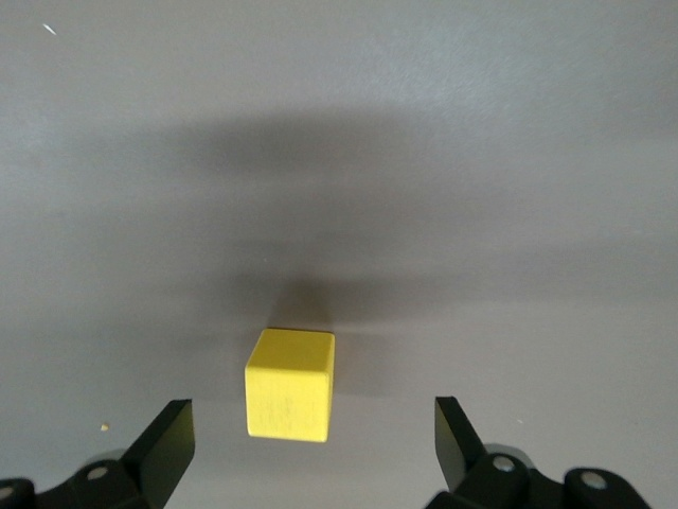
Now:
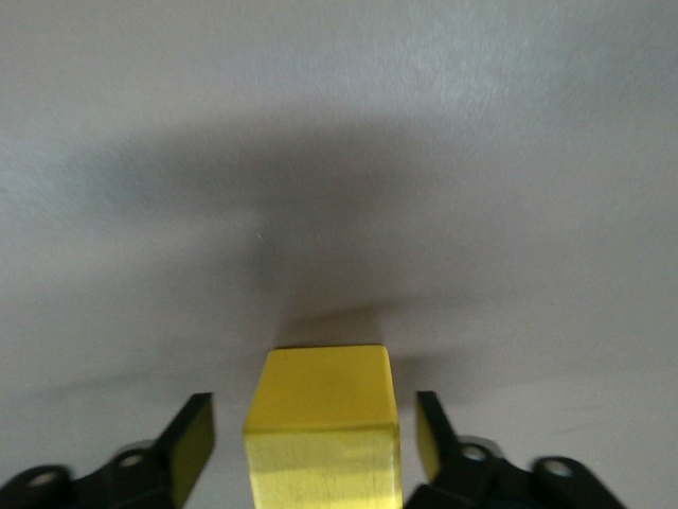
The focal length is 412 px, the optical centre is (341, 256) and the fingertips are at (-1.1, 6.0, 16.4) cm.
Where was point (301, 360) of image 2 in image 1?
[282, 335]
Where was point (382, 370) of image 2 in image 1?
[329, 346]
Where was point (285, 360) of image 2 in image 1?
[272, 334]
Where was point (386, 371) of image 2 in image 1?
[331, 349]
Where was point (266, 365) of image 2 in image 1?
[260, 336]
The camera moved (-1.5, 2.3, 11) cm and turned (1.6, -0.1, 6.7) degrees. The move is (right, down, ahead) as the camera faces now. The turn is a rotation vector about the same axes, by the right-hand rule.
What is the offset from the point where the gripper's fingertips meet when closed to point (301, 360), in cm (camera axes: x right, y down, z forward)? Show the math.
Same point in image 1: (282, 335)
Lens distortion: small
With the camera's turn undone = (282, 335) rotated by (-1.6, 0.1, -6.7) degrees = (293, 353)
Disparity in x = 293 - 301 = -8 px, too small to triangulate
Estimated depth: about 16.0 cm
Right of the camera = (x - centre x) * depth / focal length = (301 - 341) * 16.0 / 412 = -1.6 cm
Down from the camera = (y - centre y) * depth / focal length = (360 - 256) * 16.0 / 412 = 4.0 cm
Offset = (right, down, depth) - fingertips = (-1.6, 4.0, 16.0) - (-1.1, 6.0, 16.4) = (-0.5, -2.0, -0.4) cm
Between the fingers? no
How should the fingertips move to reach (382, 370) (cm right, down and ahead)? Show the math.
Same point in image 1: (329, 346)
Lens distortion: small
With the camera's turn undone = (329, 346) rotated by (-1.6, 0.1, -6.7) degrees = (341, 359)
Disparity in x = 341 - 382 = -41 px
Pixels from centre = 341 - 341 = 0 px
Depth = (focal length * move right - pixels from centre * move ahead) / disparity = (412 * (-1.5) - 0 * 11) / (-41) = (-618 - 0) / (-41) = -618 / (-41) = 15.1 cm
Right of the camera = (x - centre x) * depth / focal length = (382 - 341) * 15.1 / 412 = 1.5 cm
Down from the camera = (y - centre y) * depth / focal length = (370 - 256) * 15.1 / 412 = 4.2 cm
Offset = (right, down, depth) - fingertips = (1.5, 4.2, 15.1) - (-1.1, 6.0, 16.4) = (2.6, -1.8, -1.3) cm
Between the fingers? no
